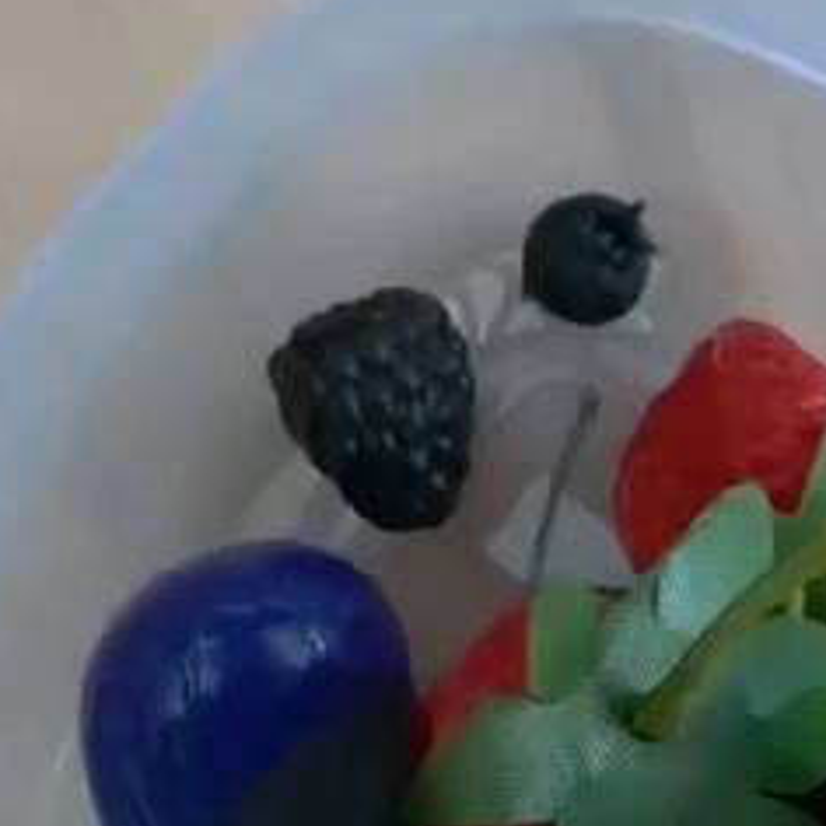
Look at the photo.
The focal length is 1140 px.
(1) Should a rope on the small dark berry @ 579,260 be pulled leftwards to centre it in the frame?
Solution: Yes
(2) If the small dark berry @ 579,260 were pushed toward the right edge of the photo, would it get horizontally farther from the blackberry @ 379,404?
Solution: Yes
